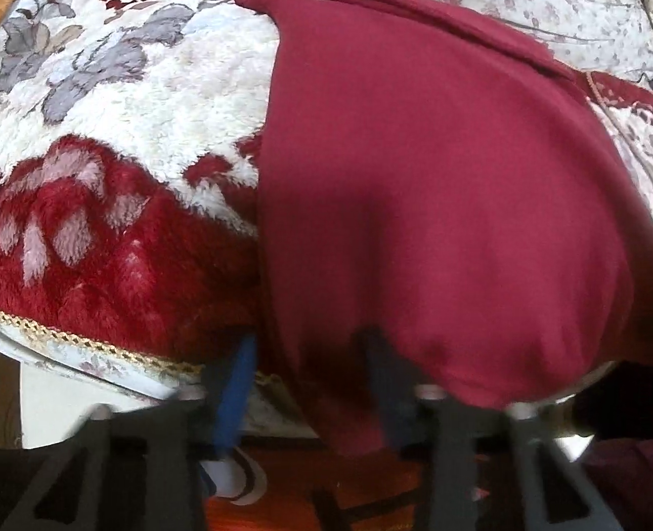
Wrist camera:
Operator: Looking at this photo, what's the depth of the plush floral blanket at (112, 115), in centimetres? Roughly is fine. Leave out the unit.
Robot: 12
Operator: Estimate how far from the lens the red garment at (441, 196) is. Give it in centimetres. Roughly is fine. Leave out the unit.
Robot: 13
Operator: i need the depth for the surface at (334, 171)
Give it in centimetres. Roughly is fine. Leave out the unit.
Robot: 12
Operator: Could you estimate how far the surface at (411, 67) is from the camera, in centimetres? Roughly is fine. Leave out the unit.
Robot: 16
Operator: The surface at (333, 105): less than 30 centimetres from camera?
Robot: Yes.
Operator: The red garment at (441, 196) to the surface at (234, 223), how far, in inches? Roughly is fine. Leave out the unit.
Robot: 4
